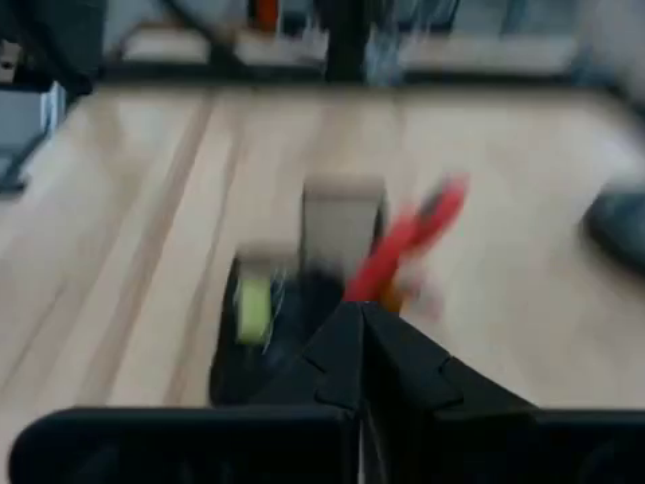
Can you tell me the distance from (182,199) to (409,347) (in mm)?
385

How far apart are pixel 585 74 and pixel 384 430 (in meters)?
0.704

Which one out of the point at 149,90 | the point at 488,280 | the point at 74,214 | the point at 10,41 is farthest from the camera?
the point at 149,90

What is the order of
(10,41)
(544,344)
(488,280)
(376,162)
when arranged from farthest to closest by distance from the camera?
(376,162) → (488,280) → (544,344) → (10,41)

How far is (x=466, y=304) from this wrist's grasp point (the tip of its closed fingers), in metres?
0.261

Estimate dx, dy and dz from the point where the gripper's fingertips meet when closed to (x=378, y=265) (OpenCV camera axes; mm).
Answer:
(14, -10, 64)

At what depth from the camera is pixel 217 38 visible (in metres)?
0.551

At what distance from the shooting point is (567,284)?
14.36 inches

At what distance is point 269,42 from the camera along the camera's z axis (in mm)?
662

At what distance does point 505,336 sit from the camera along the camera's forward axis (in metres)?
0.326

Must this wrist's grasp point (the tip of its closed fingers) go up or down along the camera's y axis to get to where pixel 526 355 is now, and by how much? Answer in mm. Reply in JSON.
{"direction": "down", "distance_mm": 63}

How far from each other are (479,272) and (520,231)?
0.073 metres

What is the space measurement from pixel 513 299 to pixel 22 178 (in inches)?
18.89

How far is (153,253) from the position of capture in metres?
0.372

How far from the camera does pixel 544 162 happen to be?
0.491 meters

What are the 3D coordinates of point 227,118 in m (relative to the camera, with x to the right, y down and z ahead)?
(-0.117, -0.152, 0.535)

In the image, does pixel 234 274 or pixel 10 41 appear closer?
pixel 10 41

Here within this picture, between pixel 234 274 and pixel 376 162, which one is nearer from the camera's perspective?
pixel 234 274

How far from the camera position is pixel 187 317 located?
1.072 ft

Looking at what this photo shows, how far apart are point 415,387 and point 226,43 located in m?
0.586

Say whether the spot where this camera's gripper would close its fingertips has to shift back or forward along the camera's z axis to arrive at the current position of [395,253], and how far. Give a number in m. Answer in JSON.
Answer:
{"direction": "forward", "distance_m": 0.062}

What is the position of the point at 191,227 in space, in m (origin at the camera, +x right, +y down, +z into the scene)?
(-0.121, -0.013, 0.397)

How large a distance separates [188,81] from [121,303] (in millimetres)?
372

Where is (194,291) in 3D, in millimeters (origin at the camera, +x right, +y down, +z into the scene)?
(-103, 39, 345)

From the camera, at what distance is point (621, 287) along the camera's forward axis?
364mm

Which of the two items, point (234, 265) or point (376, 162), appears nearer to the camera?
point (234, 265)

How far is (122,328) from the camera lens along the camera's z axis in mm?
318
